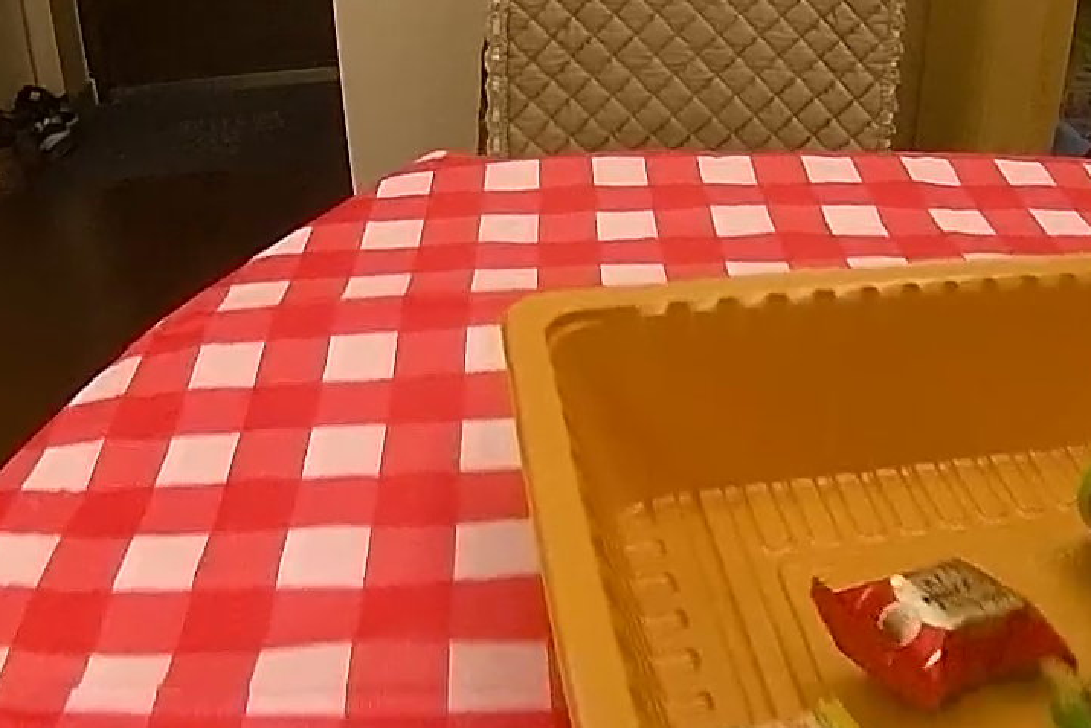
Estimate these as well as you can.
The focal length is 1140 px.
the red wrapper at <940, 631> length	6 centimeters
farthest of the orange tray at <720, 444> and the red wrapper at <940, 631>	the orange tray
